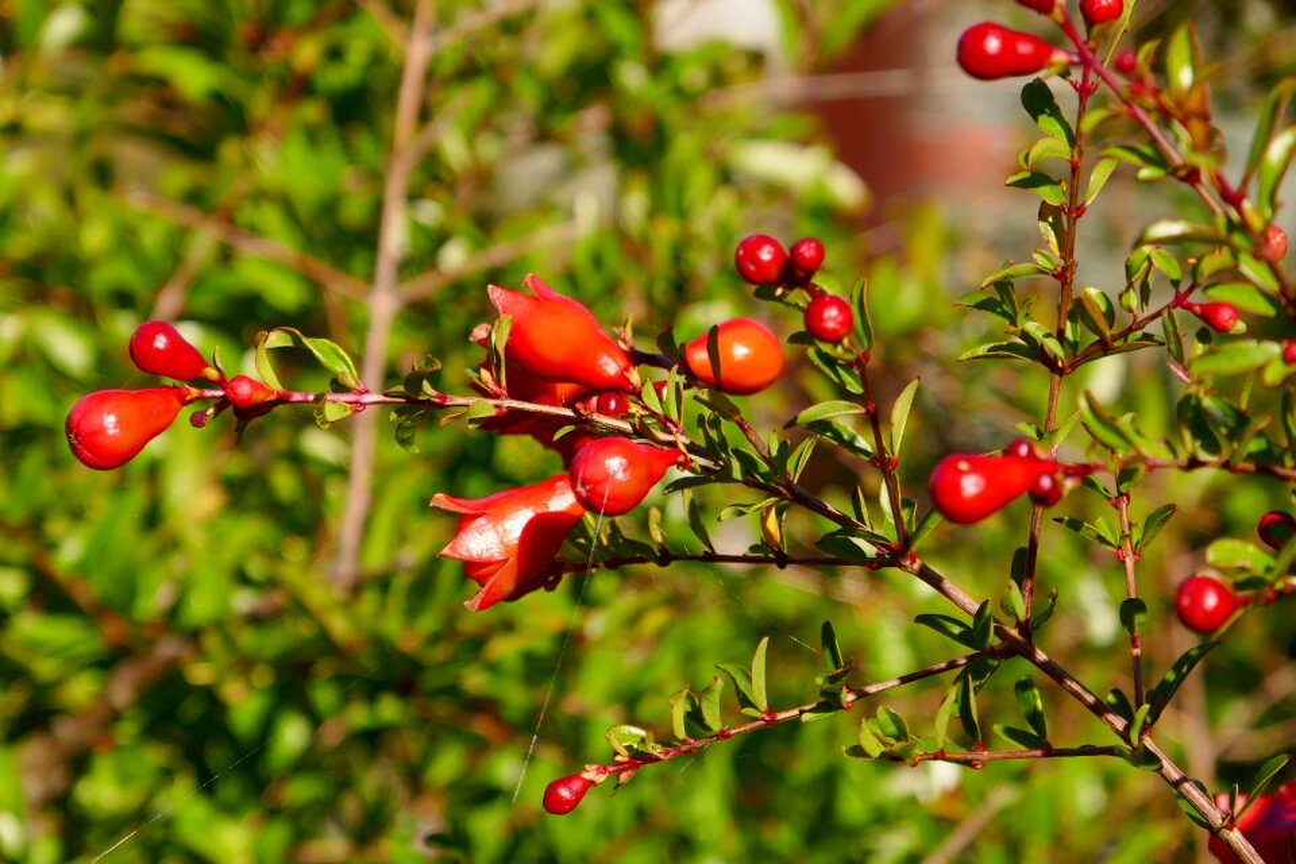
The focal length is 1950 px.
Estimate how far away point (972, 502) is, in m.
0.406
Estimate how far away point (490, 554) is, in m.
0.484
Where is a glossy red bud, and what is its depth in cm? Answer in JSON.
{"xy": [982, 483], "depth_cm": 40.7}
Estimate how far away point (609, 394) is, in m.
0.483
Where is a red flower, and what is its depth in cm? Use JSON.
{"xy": [510, 536], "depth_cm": 48.5}
